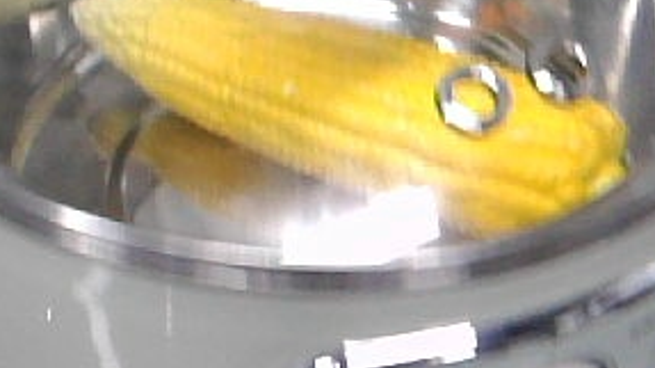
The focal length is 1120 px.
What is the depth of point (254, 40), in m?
0.327
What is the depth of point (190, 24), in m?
0.334
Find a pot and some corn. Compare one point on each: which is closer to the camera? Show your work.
Pot: pixel (348, 366), depth ~ 22.4 cm
Corn: pixel (327, 97), depth ~ 31.6 cm
Compare the depths: 22.4 < 31.6
Answer: pot
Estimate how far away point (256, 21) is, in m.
0.331
